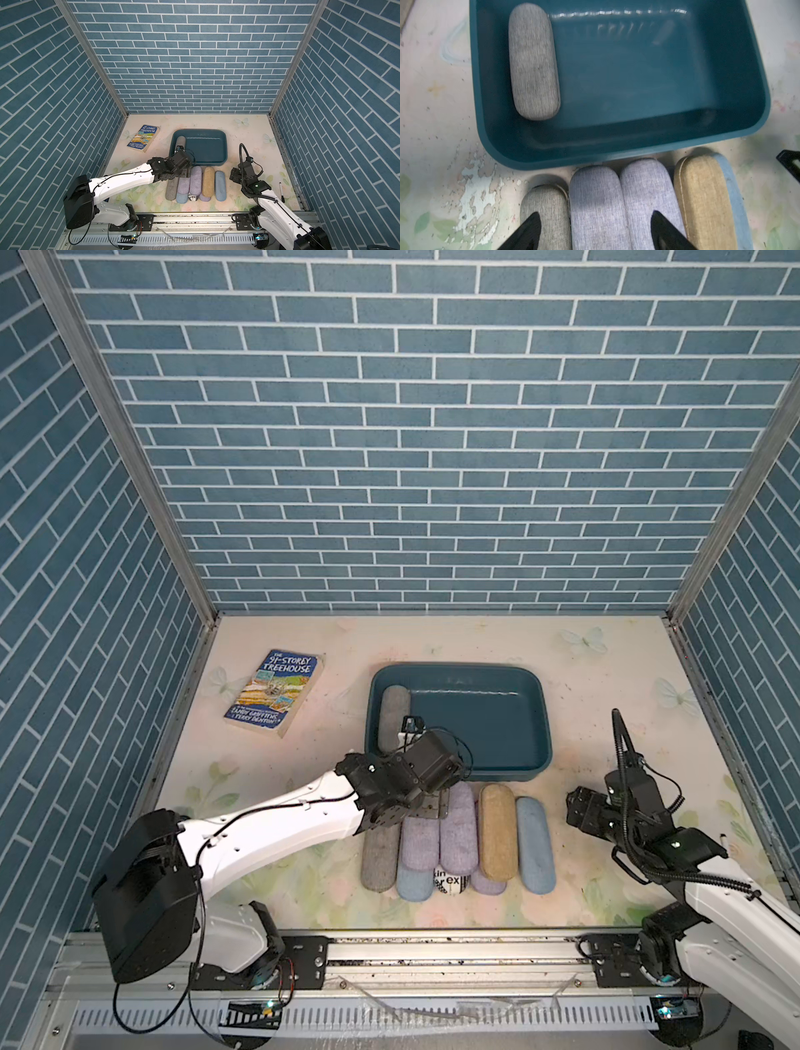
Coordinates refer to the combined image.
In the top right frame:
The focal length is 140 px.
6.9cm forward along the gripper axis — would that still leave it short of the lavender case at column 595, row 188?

no

